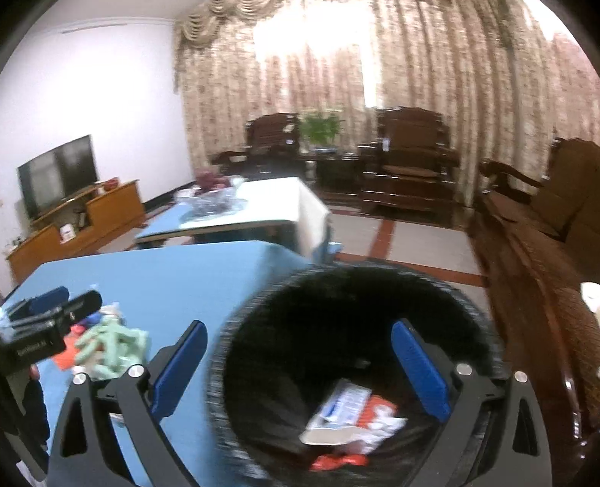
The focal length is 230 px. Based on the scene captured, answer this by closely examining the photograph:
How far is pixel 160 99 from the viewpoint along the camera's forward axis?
279.8 centimetres

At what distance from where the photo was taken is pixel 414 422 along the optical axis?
0.248 meters

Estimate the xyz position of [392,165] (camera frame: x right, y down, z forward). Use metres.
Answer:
(0.911, -0.784, 2.098)

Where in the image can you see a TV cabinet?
(72, 219)

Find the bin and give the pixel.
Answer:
(237, 327)

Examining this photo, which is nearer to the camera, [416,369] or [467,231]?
[416,369]

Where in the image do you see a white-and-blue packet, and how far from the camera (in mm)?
[337, 410], 348 mm

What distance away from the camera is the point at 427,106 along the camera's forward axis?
6.170ft

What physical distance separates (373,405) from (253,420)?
0.883 ft

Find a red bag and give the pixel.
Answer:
(337, 459)

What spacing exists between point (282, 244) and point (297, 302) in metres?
0.354

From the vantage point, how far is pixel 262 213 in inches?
27.91

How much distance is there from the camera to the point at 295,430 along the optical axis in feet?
0.874

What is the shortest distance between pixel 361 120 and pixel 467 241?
1695mm

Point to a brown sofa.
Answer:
(546,242)

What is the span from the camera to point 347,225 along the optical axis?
1.790 metres

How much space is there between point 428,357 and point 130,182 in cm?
337.0

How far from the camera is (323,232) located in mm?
1153

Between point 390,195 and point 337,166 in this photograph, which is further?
point 337,166

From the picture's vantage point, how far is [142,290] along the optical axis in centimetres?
39.8

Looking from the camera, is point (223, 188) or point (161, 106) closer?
point (223, 188)

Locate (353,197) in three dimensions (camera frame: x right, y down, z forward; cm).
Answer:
(49.7, -42.7, 210.6)
